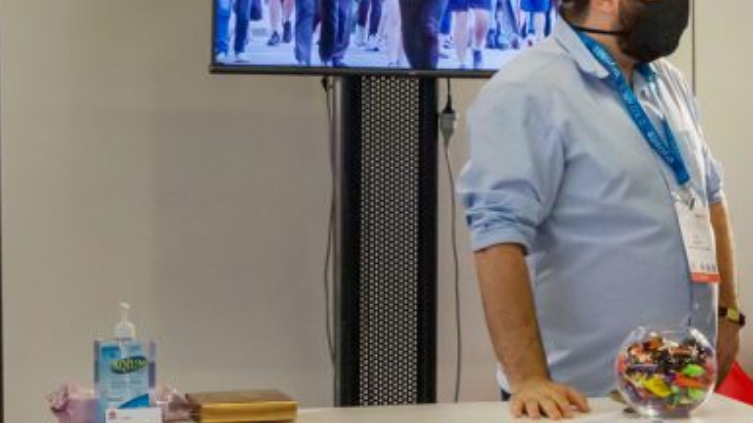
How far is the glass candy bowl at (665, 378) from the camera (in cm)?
311.7
